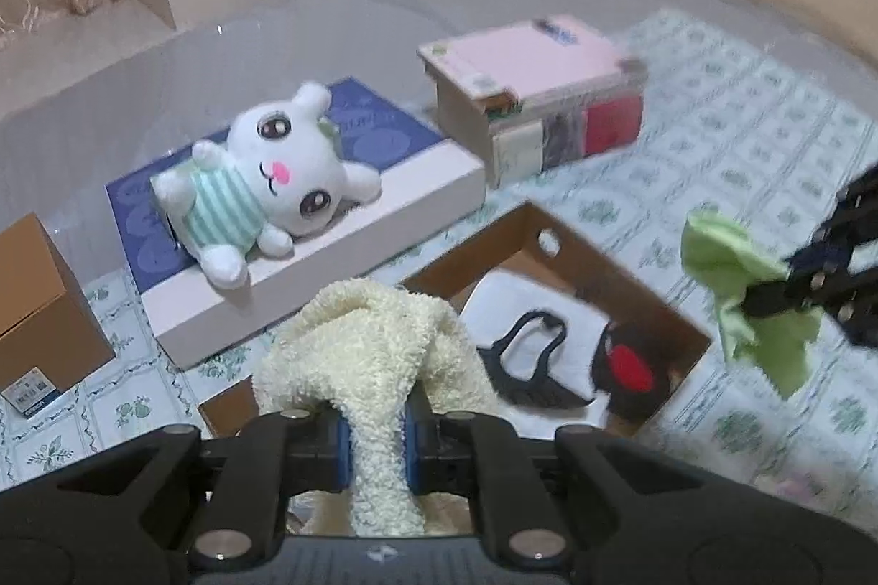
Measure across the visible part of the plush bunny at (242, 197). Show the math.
Actual span ≈ 16.6 cm
Edges: (179, 239), (337, 136)
Span in pixels = √((337 − 179)² + (239 − 136)²) = 189 px
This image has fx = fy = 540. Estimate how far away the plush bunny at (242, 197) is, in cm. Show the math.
Depth = focal length × actual span ÷ span in pixels = 540 × 16.6 ÷ 189 = 47.4 cm
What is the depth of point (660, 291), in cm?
46.7
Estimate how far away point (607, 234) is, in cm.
52.5
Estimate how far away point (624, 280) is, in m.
0.41
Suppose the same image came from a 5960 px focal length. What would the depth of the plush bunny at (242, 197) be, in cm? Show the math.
Depth = focal length × actual span ÷ span in pixels = 5960 × 16.6 ÷ 189 = 523.5 cm
